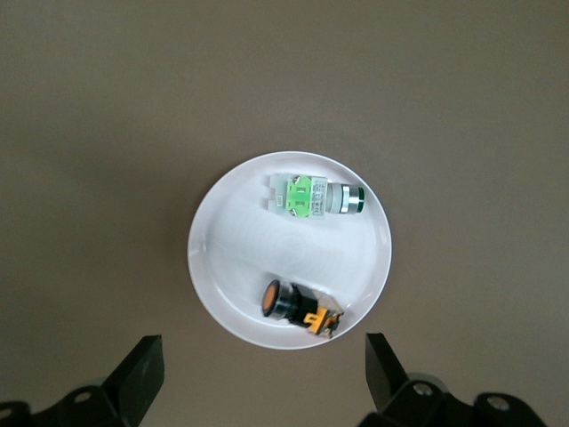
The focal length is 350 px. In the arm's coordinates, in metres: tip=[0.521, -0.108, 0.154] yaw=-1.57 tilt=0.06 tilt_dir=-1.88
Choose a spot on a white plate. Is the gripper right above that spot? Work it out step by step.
White plate: pixel (244, 246)
Going straight down, the gripper lands at: (264, 254)
Error right in the image ≈ -0.018 m
Error up in the image ≈ 0.009 m
Image right, in the arm's axes = (cos(yaw), sin(yaw)) = (cos(-1.57), sin(-1.57)) = (0.001, -1.000)
Image up, in the arm's axes = (-sin(yaw), cos(yaw)) = (1.000, 0.001)
Move = error right × image right + error up × image up = -0.018 × (0.001, -1.000) + 0.009 × (1.000, 0.001) = (0.009, 0.018) m
Goal = tip + move = (0.521, -0.108) + (0.009, 0.018) = (0.530, -0.090) m
Distance to move = √(0.009² + 0.018²) = 0.02012 m
Lined up (within 0.02 m)? 0.02012 ≥ 0.02, so no
